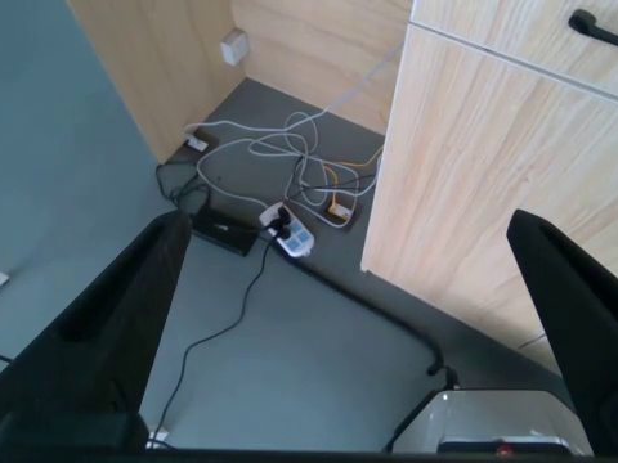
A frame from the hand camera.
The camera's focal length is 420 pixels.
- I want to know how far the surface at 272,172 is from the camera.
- 121.8cm.
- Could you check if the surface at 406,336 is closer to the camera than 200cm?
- Yes.
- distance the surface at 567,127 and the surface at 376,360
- 68.9cm.
